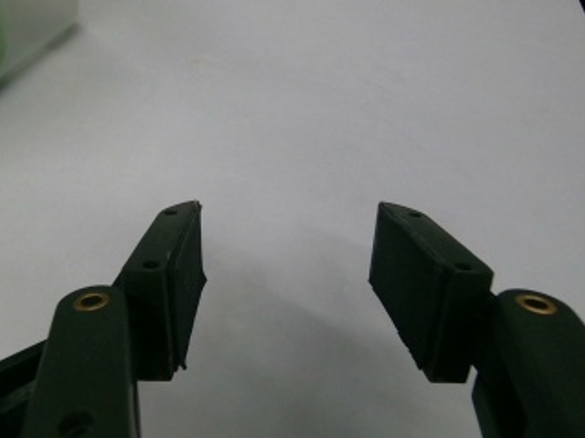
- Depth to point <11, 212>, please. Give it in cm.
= 12.6
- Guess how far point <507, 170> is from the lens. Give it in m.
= 0.181
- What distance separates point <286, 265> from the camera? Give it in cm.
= 13.2
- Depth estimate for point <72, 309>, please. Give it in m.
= 0.061
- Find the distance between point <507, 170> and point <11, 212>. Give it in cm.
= 19.6
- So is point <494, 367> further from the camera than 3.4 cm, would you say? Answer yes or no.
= yes
